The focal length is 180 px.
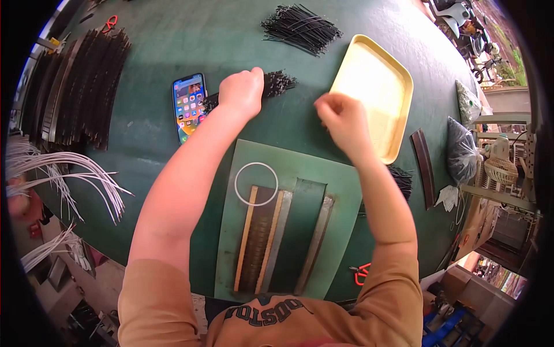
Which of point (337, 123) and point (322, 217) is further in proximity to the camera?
point (322, 217)

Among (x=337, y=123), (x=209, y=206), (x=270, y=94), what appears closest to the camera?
(x=337, y=123)

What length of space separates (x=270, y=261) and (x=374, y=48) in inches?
23.43

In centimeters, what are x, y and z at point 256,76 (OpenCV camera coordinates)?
(-3.1, -15.4, 26.2)

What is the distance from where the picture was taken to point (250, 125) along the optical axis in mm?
340

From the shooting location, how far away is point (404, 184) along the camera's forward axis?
0.386m

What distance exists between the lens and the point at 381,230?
25.7cm

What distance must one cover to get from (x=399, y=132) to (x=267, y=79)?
350 millimetres

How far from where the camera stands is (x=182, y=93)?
0.980 ft

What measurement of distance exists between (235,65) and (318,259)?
0.473 meters

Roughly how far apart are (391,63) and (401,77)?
0.051m

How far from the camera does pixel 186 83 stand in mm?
297

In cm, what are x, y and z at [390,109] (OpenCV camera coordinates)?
(29.9, -15.6, 37.1)

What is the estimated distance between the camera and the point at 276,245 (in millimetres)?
358

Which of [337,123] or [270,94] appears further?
[270,94]

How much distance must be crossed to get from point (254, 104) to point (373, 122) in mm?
283

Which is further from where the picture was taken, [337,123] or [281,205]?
[281,205]

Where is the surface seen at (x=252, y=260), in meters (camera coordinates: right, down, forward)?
(-0.049, 0.198, 0.349)

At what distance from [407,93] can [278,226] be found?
49.7 centimetres

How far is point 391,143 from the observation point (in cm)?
37.8

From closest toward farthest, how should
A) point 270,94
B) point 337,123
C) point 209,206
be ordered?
1. point 337,123
2. point 270,94
3. point 209,206

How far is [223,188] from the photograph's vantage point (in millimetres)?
335

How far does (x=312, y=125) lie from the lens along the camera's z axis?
356mm
